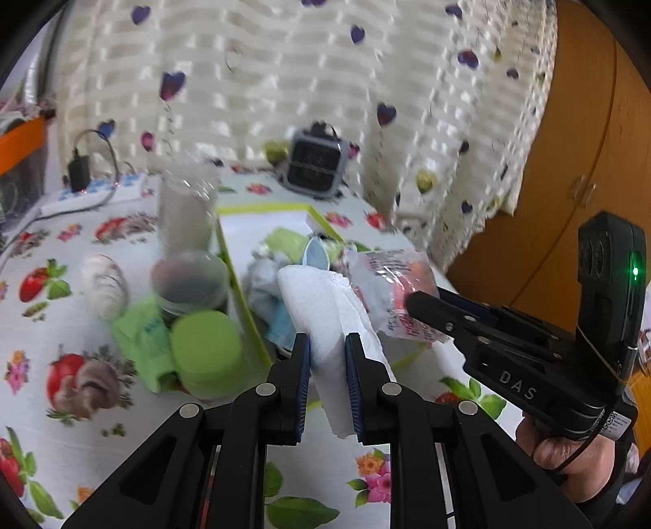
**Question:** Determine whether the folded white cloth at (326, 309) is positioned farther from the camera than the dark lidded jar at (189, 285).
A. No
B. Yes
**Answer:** A

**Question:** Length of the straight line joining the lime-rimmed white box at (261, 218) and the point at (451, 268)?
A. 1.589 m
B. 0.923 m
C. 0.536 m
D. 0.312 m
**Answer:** B

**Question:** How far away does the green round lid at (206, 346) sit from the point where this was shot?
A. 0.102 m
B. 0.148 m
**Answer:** B

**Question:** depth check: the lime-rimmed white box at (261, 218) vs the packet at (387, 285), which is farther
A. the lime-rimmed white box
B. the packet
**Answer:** A

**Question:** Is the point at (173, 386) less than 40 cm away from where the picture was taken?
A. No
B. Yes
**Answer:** B

